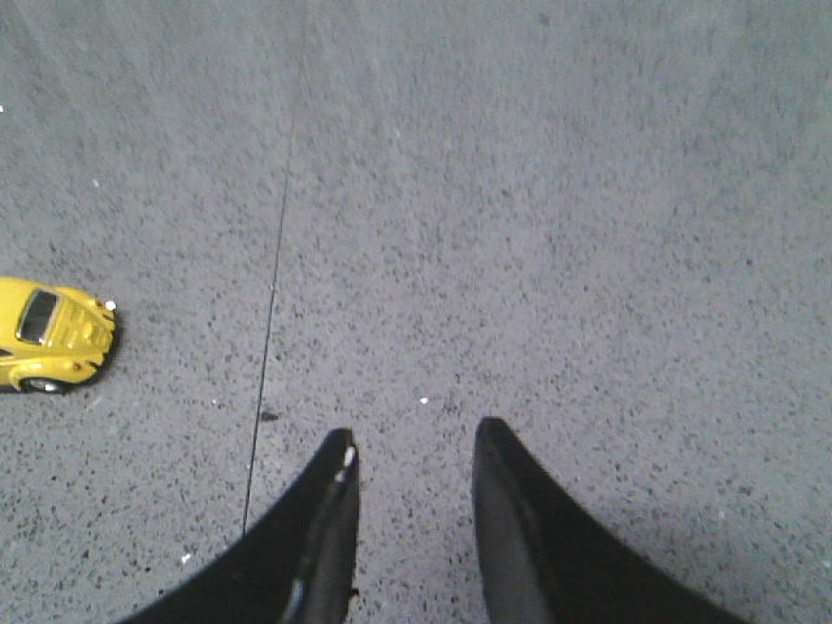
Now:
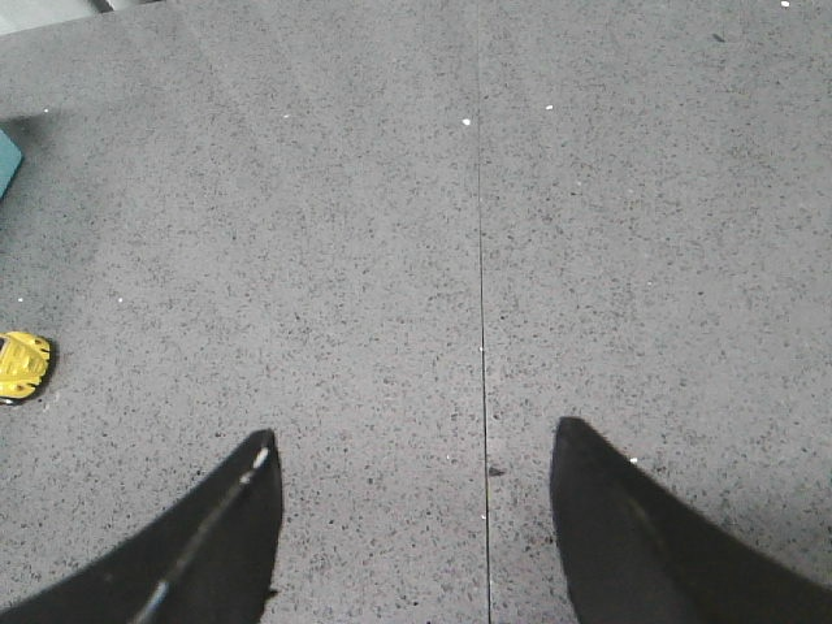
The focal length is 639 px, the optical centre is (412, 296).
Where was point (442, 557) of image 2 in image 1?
[189, 513]
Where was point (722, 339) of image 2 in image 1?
[524, 284]
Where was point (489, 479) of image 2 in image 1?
[260, 424]
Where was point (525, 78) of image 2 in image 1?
[355, 32]
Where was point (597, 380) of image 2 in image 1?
[395, 320]
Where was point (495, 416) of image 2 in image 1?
[278, 357]
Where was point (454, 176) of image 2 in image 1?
[267, 114]
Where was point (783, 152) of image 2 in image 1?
[594, 120]
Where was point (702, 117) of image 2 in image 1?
[523, 83]
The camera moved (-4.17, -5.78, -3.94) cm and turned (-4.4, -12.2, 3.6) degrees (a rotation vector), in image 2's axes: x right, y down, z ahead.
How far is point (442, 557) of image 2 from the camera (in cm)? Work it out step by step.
In image 1: (189, 513)
Lens distortion: small
Corrected for the turn = (189, 513) rotated by (4.4, 12.2, -3.6) degrees = (348, 459)
Disparity in y = 459 - 557 = -98 px
Pixels from centre = 459 - 296 = 163 px
Depth = (focal length * move down - pixels from centre * move ahead) / disparity = (639 * (-5.78) - 163 * (-3.94)) / (-98) = (-3693.42 - (-642.22)) / (-98) = -3051.2 / (-98) = 31.1 cm
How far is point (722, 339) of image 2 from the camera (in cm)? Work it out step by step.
In image 1: (524, 284)
Lens distortion: small
Corrected for the turn = (524, 284) rotated by (4.4, 12.2, -3.6) degrees = (670, 220)
Disparity in y = 220 - 339 = -119 px
Pixels from centre = 220 - 296 = -76 px
Depth = (focal length * move down - pixels from centre * move ahead) / disparity = (639 * (-5.78) - (-76) * (-3.94)) / (-119) = (-3693.42 - 299.44) / (-119) = -3992.86 / (-119) = 33.6 cm
